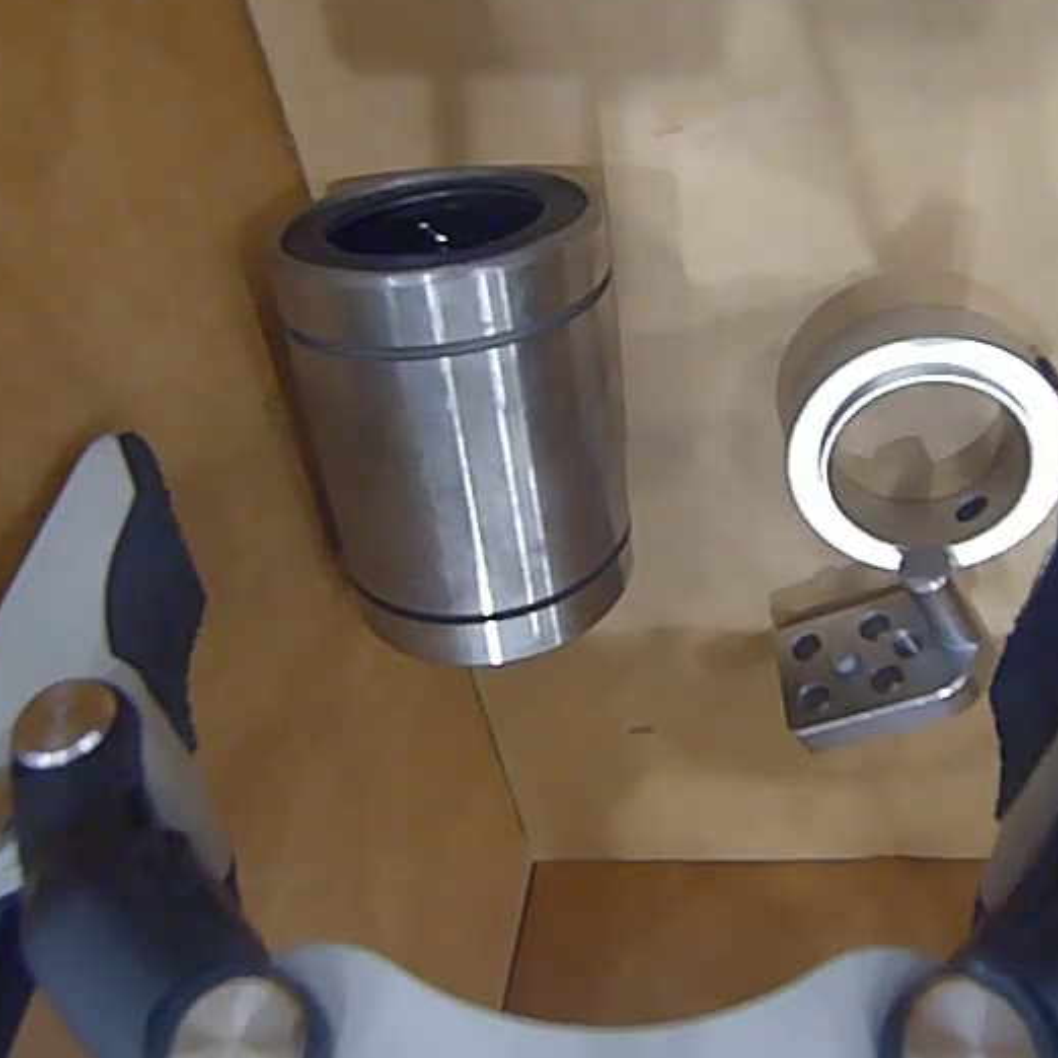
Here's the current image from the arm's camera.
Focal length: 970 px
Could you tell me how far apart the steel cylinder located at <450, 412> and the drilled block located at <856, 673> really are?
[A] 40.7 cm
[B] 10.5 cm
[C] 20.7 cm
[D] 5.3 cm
[B] 10.5 cm
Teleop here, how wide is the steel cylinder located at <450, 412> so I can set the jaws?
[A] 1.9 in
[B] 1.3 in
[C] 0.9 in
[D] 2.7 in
[A] 1.9 in
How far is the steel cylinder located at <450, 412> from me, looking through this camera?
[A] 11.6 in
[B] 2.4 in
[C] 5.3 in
[C] 5.3 in
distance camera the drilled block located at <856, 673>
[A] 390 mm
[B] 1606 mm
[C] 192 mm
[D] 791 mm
[C] 192 mm
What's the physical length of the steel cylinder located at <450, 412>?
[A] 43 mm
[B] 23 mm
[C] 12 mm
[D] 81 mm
[D] 81 mm
